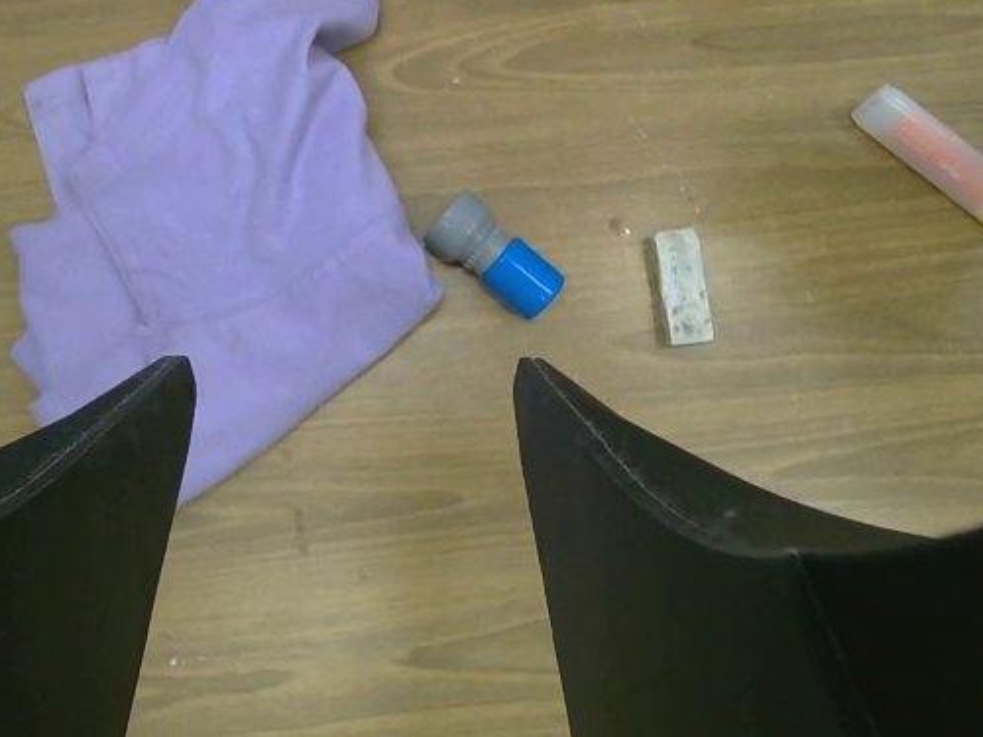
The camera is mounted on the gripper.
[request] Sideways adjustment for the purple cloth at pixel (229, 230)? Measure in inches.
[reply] left 2.5 in
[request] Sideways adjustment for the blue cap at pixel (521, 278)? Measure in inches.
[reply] right 2.7 in
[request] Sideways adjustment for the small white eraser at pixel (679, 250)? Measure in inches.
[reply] right 5.8 in
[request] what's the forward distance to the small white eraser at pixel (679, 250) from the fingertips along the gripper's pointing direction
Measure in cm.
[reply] 16.2 cm
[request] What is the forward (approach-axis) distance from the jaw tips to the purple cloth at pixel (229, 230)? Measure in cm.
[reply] 16.2 cm
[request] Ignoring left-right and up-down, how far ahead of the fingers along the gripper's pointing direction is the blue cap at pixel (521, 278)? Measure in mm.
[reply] 143 mm
